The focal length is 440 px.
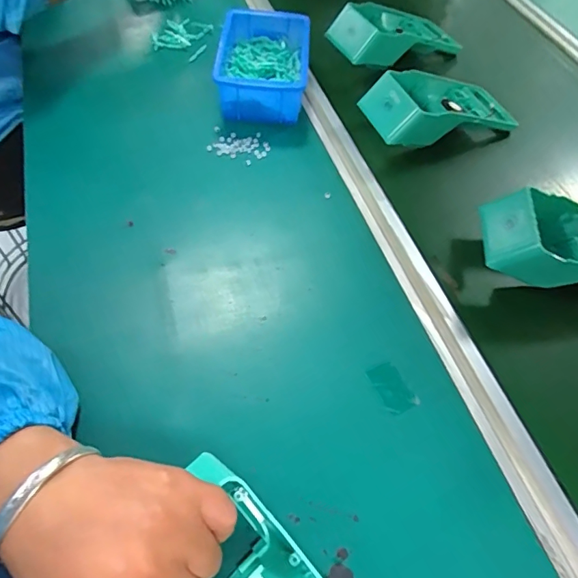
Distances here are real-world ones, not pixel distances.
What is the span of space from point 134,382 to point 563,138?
0.912m

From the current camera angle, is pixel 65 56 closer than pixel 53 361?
No

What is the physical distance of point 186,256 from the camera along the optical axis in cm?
38.6

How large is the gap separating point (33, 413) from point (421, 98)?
1.674 ft

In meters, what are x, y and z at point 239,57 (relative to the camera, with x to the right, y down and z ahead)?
(-0.057, -0.269, 0.509)

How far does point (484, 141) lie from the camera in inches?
20.83

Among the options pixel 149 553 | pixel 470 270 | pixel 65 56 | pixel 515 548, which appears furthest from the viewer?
pixel 65 56

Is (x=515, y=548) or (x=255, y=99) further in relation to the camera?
(x=255, y=99)

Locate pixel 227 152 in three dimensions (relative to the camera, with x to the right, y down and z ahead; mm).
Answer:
(-65, -145, 464)

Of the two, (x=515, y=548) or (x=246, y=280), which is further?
(x=246, y=280)

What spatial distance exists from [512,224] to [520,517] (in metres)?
0.235

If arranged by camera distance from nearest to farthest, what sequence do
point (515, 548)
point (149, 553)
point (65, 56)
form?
1. point (149, 553)
2. point (515, 548)
3. point (65, 56)

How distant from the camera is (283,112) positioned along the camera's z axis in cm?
48.0

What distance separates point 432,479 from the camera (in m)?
0.314

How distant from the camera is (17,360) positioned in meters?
0.272

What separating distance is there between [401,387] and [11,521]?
0.254m

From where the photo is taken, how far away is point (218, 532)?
23.0cm

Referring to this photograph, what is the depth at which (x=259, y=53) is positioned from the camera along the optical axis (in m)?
0.530

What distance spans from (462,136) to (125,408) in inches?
18.27

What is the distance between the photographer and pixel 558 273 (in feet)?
1.248

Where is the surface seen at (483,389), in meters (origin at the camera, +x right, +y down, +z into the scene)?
(0.153, 0.079, 0.347)

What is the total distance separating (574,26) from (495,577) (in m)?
1.290

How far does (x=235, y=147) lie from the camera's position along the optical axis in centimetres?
46.6
